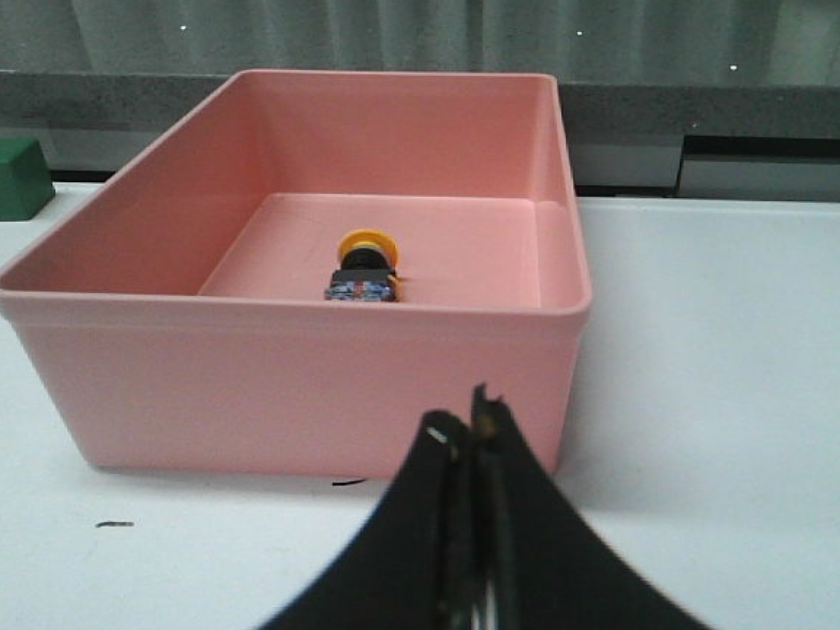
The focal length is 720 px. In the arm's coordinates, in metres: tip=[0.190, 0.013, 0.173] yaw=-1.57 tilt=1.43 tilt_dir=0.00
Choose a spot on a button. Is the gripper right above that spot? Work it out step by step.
Button: at (365, 266)
Where the gripper would land: below the image
Offset right in the image: about -0.062 m
Offset up in the image: about 0.288 m
Image right, in the arm's axes = (cos(yaw), sin(yaw)) = (cos(-1.57), sin(-1.57)) = (0.001, -1.000)
Image up, in the arm's axes = (-sin(yaw), cos(yaw)) = (1.000, 0.001)
Move = offset right * image right + offset up * image up = -0.062 * (0.001, -1.000) + 0.288 * (1.000, 0.001) = (0.288, 0.062) m
Target = tip + move = (0.190, 0.013) + (0.288, 0.062) = (0.478, 0.075) m
Distance to move = sqrt(0.288^2 + 0.062^2) = 0.295 m
Lined up (within 0.02 m)? 0.295 >= 0.02, so no
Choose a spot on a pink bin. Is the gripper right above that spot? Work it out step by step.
Pink bin: at (314, 372)
Where the gripper would land: below the image
Offset right in the image: about -0.063 m
Offset up in the image: about 0.146 m
Image right, in the arm's axes = (cos(yaw), sin(yaw)) = (cos(-1.57), sin(-1.57)) = (0.001, -1.000)
Image up, in the arm's axes = (-sin(yaw), cos(yaw)) = (1.000, 0.001)
Move = offset right * image right + offset up * image up = -0.063 * (0.001, -1.000) + 0.146 * (1.000, 0.001) = (0.146, 0.063) m
Target = tip + move = (0.190, 0.013) + (0.146, 0.063) = (0.336, 0.076) m
Distance to move = sqrt(0.146^2 + 0.063^2) = 0.159 m
Lined up (within 0.02 m)? 0.159 >= 0.02, so no
